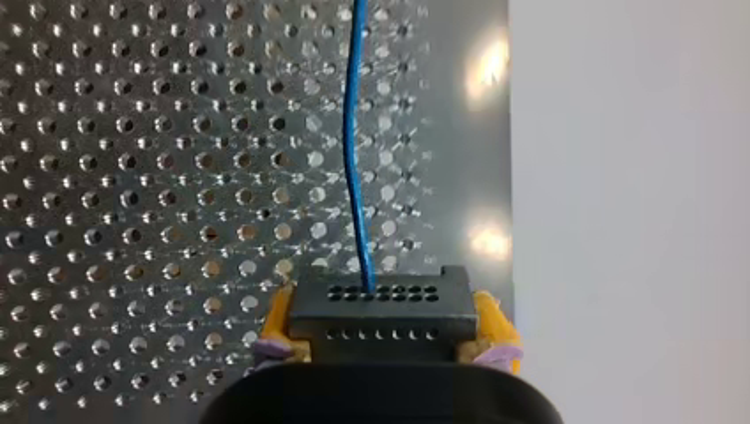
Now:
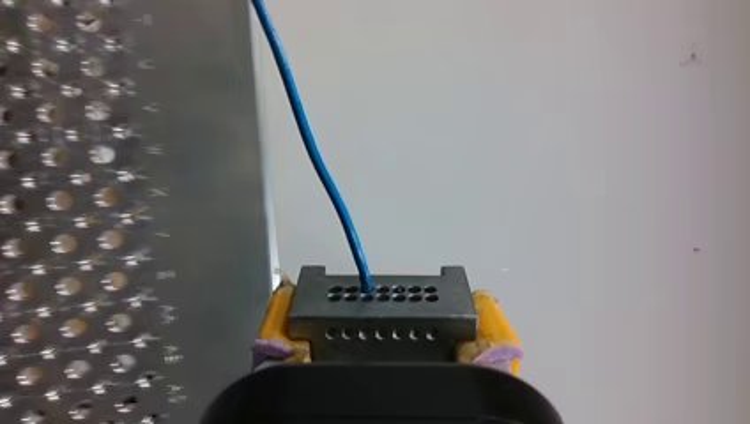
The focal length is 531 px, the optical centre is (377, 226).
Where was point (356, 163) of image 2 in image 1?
[593, 172]
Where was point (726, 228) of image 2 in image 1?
out of view
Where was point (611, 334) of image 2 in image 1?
out of view
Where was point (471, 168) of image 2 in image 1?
[697, 182]
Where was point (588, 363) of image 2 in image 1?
out of view
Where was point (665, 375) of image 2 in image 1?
out of view
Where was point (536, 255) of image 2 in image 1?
out of view
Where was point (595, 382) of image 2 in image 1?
out of view
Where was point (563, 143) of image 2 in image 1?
out of view
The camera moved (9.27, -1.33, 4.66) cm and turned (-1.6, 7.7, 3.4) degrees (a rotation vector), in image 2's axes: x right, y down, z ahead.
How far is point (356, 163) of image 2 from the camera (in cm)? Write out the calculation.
Match in image 1: (593, 172)
Lens distortion: small
Corrected for the turn = (593, 172) rotated by (1.6, -7.7, -3.4) degrees = (511, 149)
Parallax in x = 511 − 356 = 155 px
Pixels from centre = 511 − 377 = 134 px
Depth = (focal length × move right − pixels from centre × move ahead) ÷ parallax = (531 × 9.27 − 134 × 4.66) ÷ 155 = (4922.37 − 624.44) ÷ 155 = 4297.93 ÷ 155 = 27.7 cm
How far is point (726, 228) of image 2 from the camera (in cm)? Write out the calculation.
Match in image 1: out of view, so can't triangulate
Depth ≈ 33.9 cm
